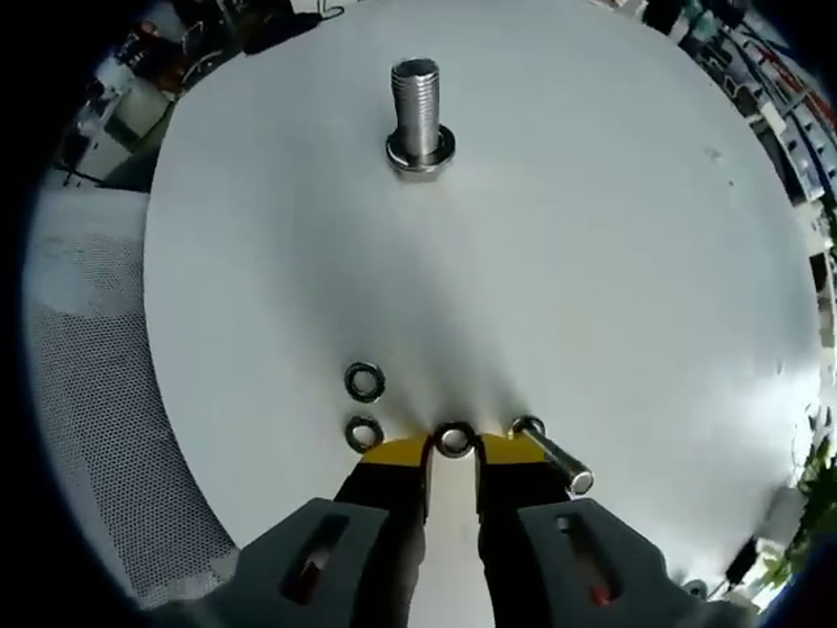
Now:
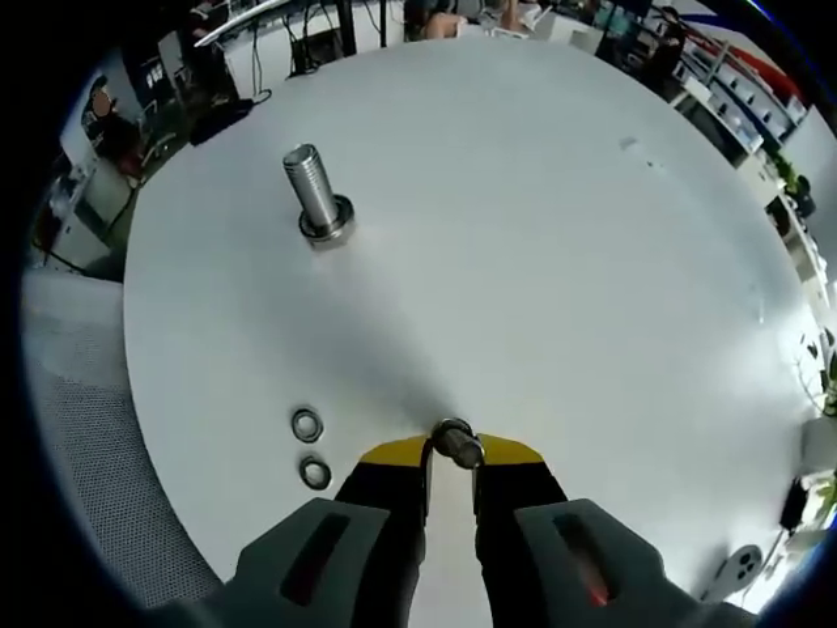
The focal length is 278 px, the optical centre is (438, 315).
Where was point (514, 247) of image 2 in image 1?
[612, 233]
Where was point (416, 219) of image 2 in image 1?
[519, 173]
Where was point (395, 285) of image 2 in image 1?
[490, 242]
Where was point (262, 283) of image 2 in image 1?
[326, 208]
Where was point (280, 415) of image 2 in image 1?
[331, 366]
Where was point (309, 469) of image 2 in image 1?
[357, 430]
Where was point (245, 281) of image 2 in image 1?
[304, 203]
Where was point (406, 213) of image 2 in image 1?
[508, 164]
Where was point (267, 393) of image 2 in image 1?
[318, 338]
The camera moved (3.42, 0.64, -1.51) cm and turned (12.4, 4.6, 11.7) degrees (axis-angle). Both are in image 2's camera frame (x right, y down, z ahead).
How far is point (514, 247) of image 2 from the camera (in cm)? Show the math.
Match in image 1: (612, 233)
Lens distortion: too large to triangulate
Estimated depth ≈ 16.9 cm
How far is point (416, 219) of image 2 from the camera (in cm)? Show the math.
Match in image 1: (519, 173)
Lens distortion: too large to triangulate
Estimated depth ≈ 17.2 cm
